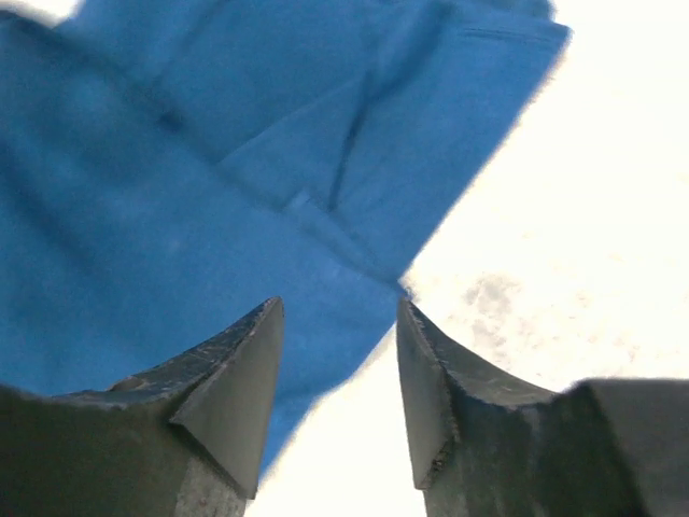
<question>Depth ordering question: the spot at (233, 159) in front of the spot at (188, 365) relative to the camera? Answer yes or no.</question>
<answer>No</answer>
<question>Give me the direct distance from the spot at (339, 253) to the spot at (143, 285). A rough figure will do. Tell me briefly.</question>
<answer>Somewhere around 11 cm.</answer>
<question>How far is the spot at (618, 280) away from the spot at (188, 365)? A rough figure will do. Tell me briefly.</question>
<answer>26 cm or so.</answer>
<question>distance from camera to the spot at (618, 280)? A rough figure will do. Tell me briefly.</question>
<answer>Looks like 26 cm.</answer>
